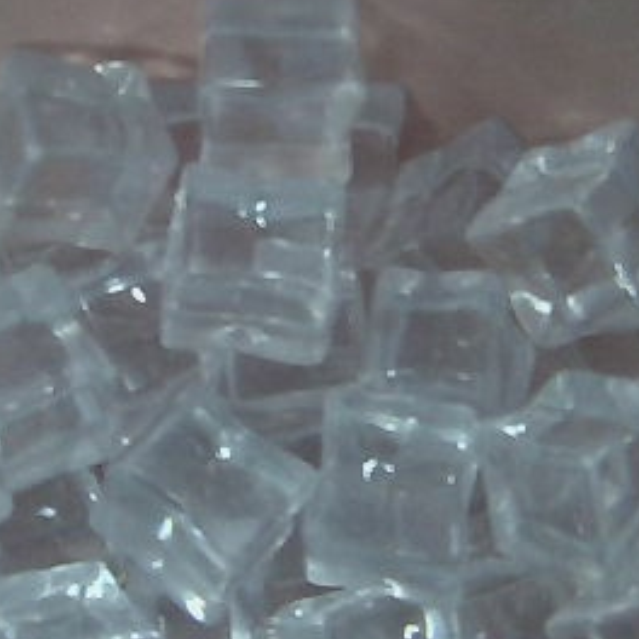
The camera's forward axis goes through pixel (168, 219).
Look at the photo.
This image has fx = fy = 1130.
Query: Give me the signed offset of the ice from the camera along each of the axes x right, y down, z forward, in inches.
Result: (0.3, 1.5, 6.5)
